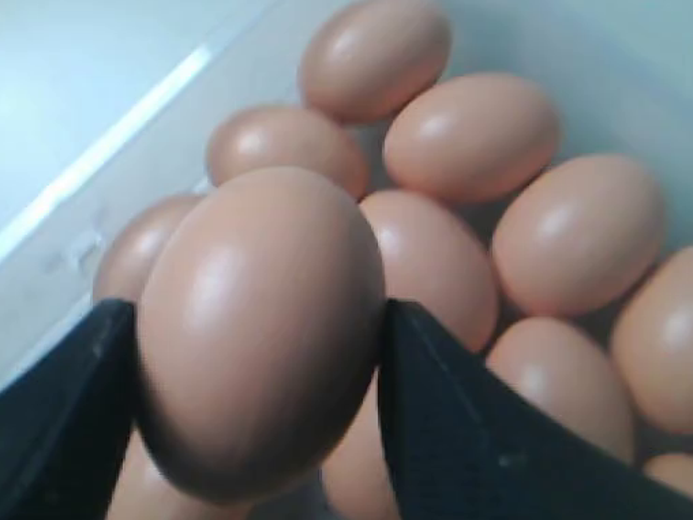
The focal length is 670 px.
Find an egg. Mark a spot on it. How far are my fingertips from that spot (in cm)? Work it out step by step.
Where the fingertips would meet: at (262, 347), depth ≈ 12.0 cm
Egg: at (259, 322), depth ≈ 9.8 cm
Ahead = object depth - fingertip depth = 9.8 - 12.0 = -2.2 cm
Right of the fingertips ≈ 0.0 cm
Down from the fingertips ≈ -0.9 cm
Straight-line distance = √(ahead² + right² + down²) = √((-2.2)² + 0.0² + (-0.9)²) = 2.4 cm
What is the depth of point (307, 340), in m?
0.099
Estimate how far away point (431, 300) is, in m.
0.202
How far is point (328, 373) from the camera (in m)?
0.100
